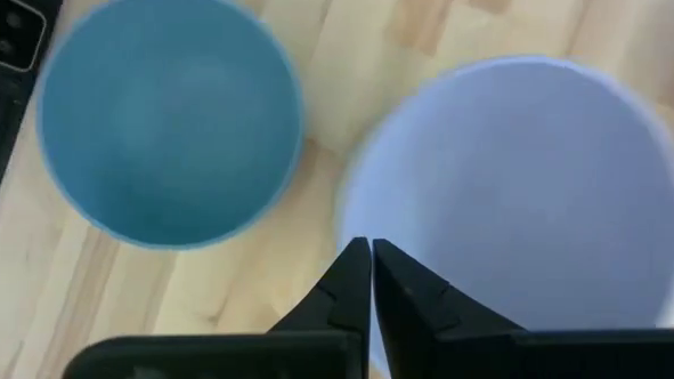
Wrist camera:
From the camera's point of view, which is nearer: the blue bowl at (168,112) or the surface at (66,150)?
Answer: surface at (66,150)
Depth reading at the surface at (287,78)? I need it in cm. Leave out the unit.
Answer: 21.4
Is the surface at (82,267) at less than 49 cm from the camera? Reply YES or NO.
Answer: YES
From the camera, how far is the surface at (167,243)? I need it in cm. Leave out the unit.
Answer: 21.4
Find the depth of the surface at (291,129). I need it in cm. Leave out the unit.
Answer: 22.5
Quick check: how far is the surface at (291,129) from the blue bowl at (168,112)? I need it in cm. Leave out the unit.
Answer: 10.2
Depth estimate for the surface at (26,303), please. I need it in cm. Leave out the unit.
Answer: 27.9
